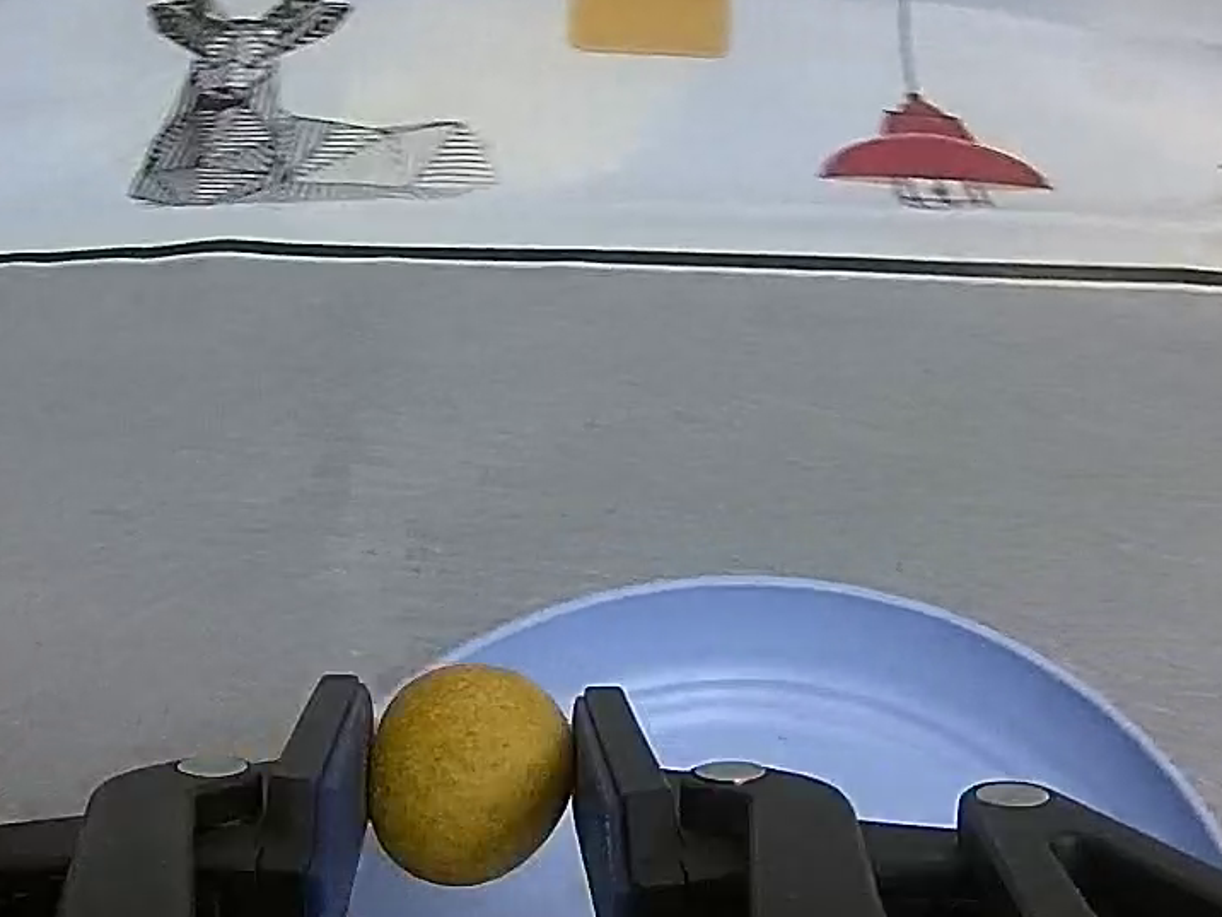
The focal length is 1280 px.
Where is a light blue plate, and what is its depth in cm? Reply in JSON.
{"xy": [1000, 706], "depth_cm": 24.9}
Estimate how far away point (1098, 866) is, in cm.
8.0
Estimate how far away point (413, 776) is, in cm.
12.4
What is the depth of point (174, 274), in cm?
38.9
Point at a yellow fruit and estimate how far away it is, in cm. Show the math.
Pixel: (471, 774)
Opposite edges: (470, 665), (470, 887)
Span in the image = 887 - 665 = 222 px
Real span ≈ 2.3 cm
Depth = focal length * real span / span in the image = 1280 * 2.3 / 222 = 13.3 cm
